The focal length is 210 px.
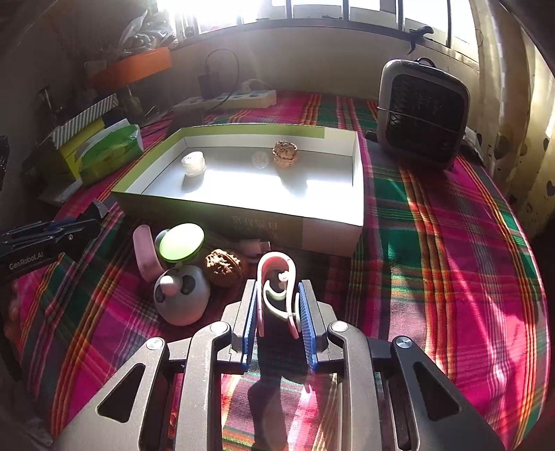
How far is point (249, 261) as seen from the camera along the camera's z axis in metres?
0.145

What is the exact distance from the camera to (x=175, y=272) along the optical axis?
127mm

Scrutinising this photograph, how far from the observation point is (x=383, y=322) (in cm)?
11.6

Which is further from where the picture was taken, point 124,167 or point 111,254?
point 124,167

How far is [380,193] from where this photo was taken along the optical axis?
0.632ft

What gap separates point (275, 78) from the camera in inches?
18.13

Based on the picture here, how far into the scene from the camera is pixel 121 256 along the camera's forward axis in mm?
166

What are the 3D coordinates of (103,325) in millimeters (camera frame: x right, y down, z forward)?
(-143, 77, 120)

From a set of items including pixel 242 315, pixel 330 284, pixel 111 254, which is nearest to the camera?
pixel 242 315

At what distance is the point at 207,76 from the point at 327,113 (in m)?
0.286

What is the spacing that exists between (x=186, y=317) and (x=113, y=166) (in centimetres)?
32.0

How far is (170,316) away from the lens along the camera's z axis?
116mm

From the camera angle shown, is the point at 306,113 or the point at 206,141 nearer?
the point at 206,141

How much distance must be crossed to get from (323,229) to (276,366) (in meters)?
0.088

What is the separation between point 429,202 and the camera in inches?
7.10

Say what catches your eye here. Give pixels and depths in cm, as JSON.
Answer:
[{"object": "cloth", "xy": [434, 243], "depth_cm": 14.9}, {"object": "box", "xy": [243, 222], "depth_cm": 14.8}, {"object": "pink clip", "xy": [276, 295], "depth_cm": 11.2}]

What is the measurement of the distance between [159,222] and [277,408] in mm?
187

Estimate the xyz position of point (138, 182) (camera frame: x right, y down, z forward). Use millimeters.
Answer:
(-164, -59, 211)
